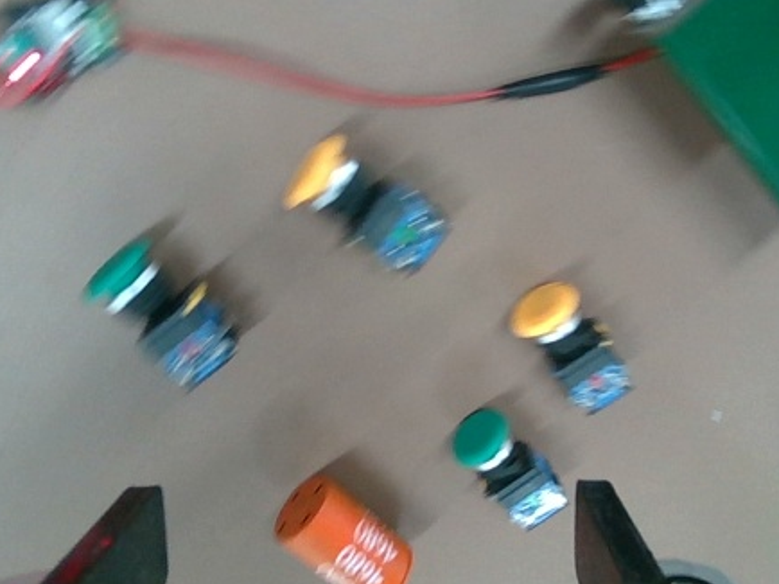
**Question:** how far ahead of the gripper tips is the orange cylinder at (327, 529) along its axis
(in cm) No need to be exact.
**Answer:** Something like 23 centimetres.

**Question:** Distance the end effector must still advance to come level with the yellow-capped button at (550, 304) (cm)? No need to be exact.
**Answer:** I'd say 23 centimetres.

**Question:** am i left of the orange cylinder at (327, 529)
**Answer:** Nope

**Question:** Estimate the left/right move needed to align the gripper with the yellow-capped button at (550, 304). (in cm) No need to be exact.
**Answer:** Just about 8 centimetres to the right.

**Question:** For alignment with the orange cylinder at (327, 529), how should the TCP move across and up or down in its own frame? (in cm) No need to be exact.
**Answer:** Move the gripper 4 centimetres to the left and 13 centimetres down.

